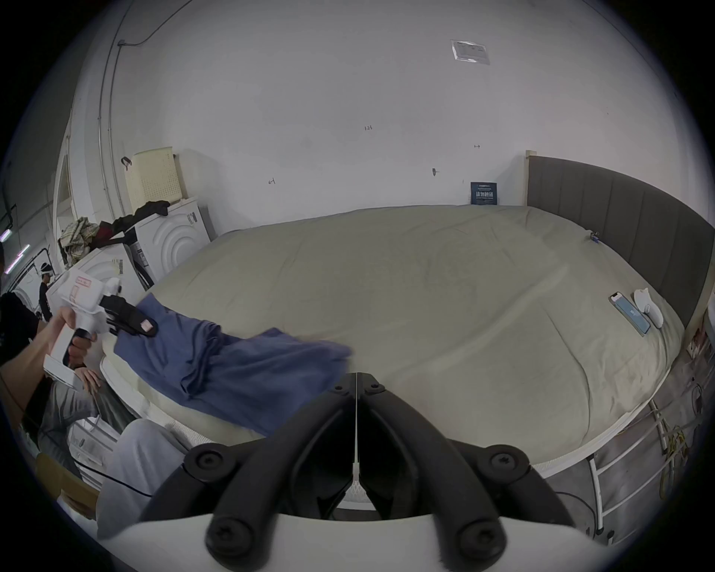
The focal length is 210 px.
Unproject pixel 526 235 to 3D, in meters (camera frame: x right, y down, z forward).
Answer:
(0.560, -0.168, 0.545)

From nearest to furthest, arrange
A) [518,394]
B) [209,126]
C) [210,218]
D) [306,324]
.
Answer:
[518,394] → [306,324] → [209,126] → [210,218]

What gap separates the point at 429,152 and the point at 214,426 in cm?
134.5

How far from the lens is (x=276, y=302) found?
45.2cm

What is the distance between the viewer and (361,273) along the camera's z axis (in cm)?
50.5

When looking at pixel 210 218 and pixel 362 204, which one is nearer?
pixel 362 204

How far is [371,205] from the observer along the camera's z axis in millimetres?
1182

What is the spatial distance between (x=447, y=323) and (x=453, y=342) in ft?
0.133

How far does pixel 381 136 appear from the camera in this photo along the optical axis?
37.76 inches

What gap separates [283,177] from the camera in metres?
1.143

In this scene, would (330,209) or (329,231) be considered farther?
(330,209)

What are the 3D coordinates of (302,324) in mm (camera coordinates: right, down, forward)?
(-104, 71, 382)

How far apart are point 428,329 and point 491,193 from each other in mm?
1159

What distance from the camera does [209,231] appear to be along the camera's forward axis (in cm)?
140.0

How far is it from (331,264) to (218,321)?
326 millimetres

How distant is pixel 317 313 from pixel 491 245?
51.1 cm

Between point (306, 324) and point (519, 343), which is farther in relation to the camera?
point (306, 324)

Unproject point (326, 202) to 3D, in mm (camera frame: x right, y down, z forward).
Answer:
(-191, -506, 1205)

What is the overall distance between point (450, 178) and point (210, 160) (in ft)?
5.271

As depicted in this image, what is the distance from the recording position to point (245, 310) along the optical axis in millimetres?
449

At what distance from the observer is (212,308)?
47.6 cm

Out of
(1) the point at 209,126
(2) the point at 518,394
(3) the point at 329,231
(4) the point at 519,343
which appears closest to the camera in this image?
(2) the point at 518,394

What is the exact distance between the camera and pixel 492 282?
393 mm
